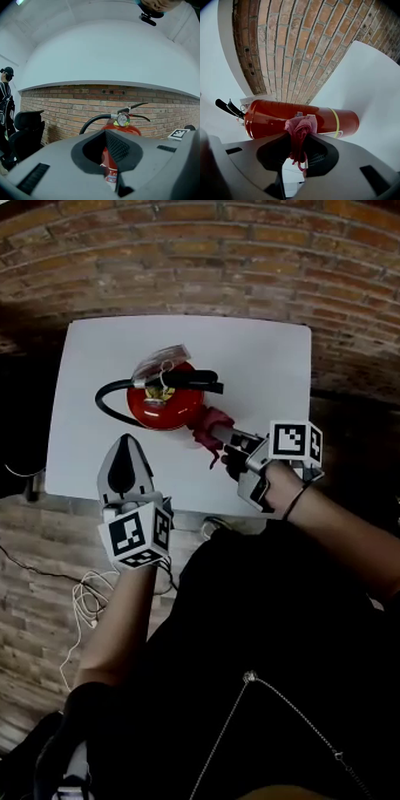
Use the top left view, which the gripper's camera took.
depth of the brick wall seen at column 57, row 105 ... 64.6 cm
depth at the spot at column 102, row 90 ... 58.8 cm
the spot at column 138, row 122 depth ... 48.8 cm
